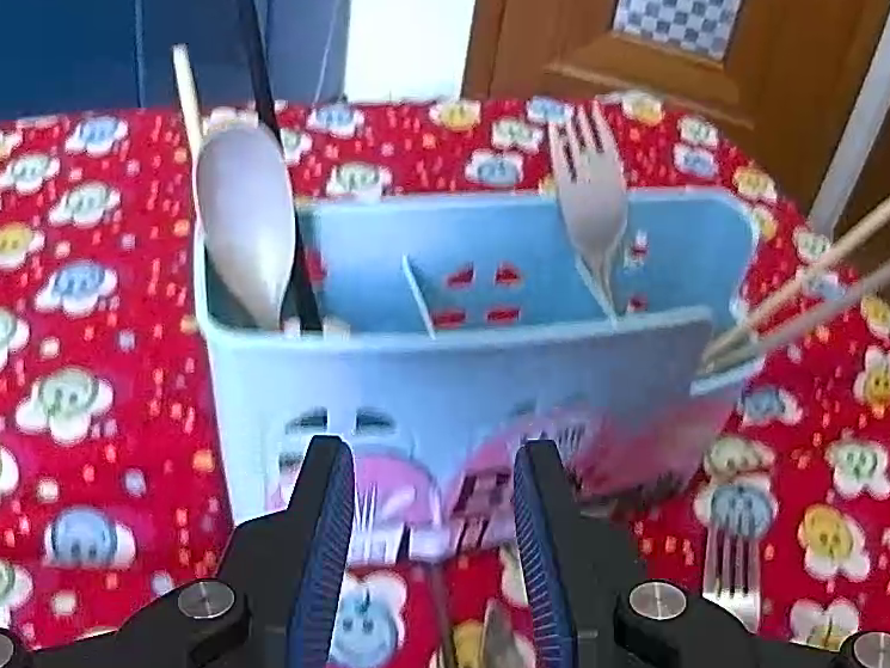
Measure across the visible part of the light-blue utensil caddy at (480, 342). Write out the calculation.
Physical size ≈ 12.4 cm
Edge pixels: (471, 194), (494, 544)
Size in pixels = √((494 - 471)² + (544 - 194)²) = 351 px
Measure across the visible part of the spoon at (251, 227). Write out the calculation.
Physical size ≈ 2.7 cm
Edge pixels: (204, 238), (295, 218)
Size in pixels = √((295 - 204)² + (238 - 218)²) = 93 px
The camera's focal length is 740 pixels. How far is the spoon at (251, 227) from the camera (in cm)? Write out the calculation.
Depth = focal length × physical size / size in pixels = 740 × 2.7 / 93 = 21.5 cm
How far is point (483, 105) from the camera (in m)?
0.527
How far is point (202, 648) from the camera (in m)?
0.071
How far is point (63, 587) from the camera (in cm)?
21.6
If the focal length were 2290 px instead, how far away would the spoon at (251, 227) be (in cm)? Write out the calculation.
Depth = focal length × physical size / size in pixels = 2290 × 2.7 / 93 = 66.5 cm
